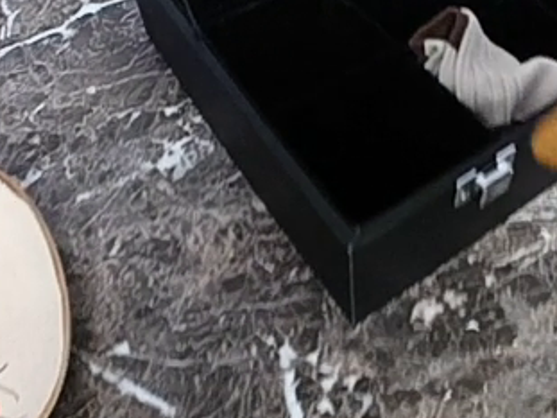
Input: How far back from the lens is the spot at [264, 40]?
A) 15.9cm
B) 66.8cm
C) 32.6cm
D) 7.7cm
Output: C
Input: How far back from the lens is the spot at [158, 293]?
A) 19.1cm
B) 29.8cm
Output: B
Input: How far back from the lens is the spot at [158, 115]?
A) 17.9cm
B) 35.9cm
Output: B
